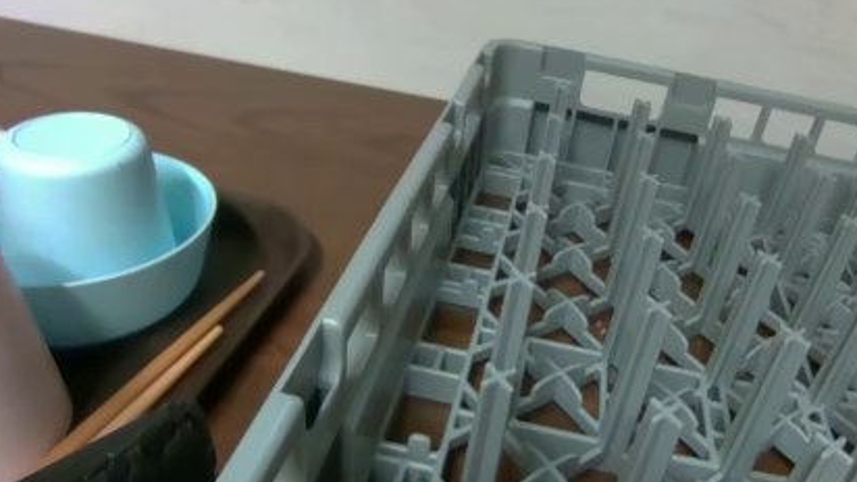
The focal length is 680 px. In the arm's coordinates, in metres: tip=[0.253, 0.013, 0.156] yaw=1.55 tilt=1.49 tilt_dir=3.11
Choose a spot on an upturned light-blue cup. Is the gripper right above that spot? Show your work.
Upturned light-blue cup: at (69, 192)
Going straight down, the gripper lands: below the picture
Error right in the picture ≈ -0.178 m
Error up in the picture ≈ 0.170 m
Picture right, in the arm's axes = (cos(yaw), sin(yaw)) = (cos(1.55), sin(1.55)) = (0.021, 1.000)
Picture up, in the arm's axes = (-sin(yaw), cos(yaw)) = (-1.000, 0.021)
Move = error right × picture right + error up × picture up = -0.178 × (0.021, 1.000) + 0.170 × (-1.000, 0.021) = (-0.174, -0.174) m
Target = tip + move = (0.253, 0.013) + (-0.174, -0.174) = (0.079, -0.161) m
Length of the move = √((-0.174)² + (-0.174)²) = 0.246 m
Lined up (within 0.02 m)? 0.246 ≥ 0.02, so no
